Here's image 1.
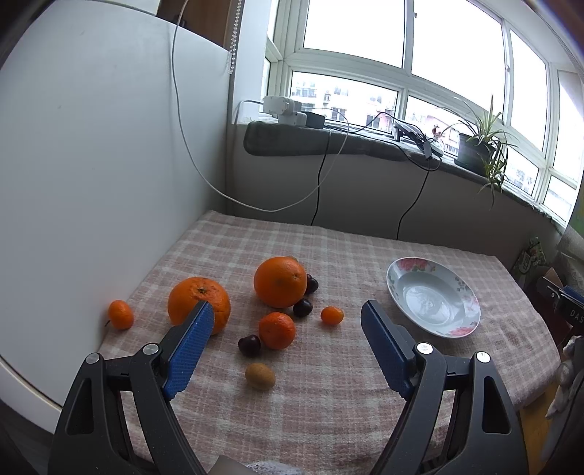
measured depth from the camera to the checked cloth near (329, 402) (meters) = 0.177
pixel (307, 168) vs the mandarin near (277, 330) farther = pixel (307, 168)
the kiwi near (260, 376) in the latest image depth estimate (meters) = 0.177
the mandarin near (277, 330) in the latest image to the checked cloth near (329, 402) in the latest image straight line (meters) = 0.094
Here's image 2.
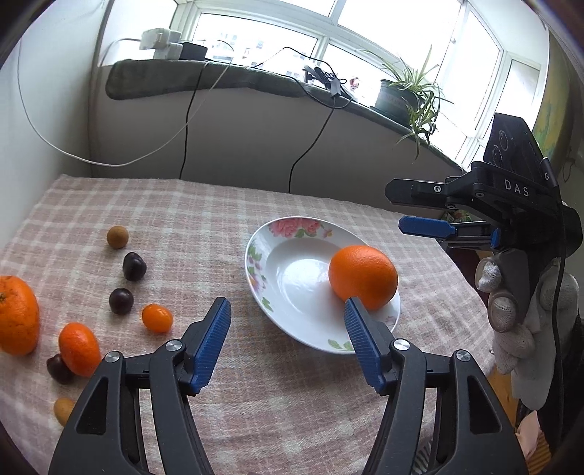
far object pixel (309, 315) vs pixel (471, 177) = pixel (309, 315)
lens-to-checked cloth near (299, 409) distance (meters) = 0.141
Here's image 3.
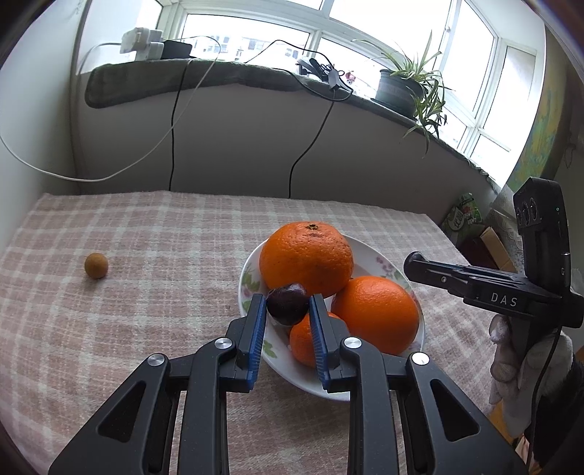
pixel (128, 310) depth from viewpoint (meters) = 0.150
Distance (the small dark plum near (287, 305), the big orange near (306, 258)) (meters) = 0.046
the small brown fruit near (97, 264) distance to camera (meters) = 0.152
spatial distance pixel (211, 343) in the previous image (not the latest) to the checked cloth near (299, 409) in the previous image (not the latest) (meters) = 0.113
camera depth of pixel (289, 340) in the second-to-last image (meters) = 0.189
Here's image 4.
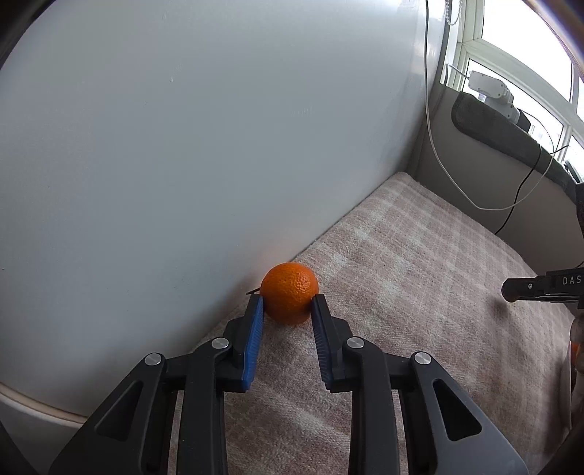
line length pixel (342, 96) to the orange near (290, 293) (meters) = 0.112
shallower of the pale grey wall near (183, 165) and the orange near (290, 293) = pale grey wall
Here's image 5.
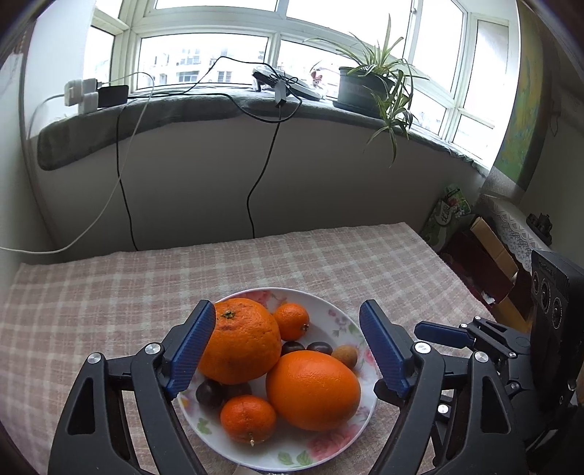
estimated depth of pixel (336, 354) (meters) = 0.178
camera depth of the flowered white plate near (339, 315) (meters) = 0.218
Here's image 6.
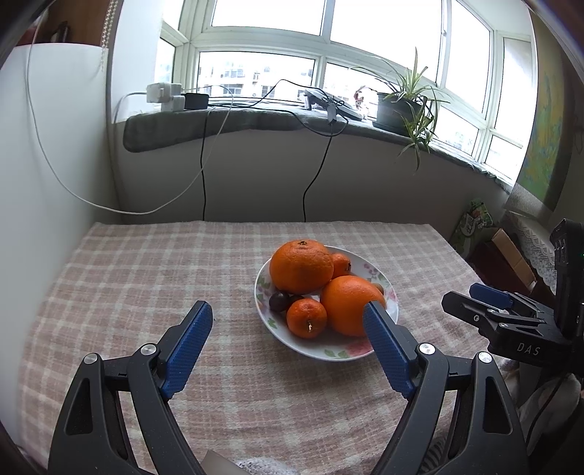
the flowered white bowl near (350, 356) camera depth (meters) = 0.190
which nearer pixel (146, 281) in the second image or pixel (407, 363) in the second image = pixel (407, 363) in the second image
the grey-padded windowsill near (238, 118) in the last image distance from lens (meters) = 0.412
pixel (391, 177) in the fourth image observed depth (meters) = 0.309
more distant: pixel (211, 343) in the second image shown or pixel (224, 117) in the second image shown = pixel (224, 117) in the second image shown
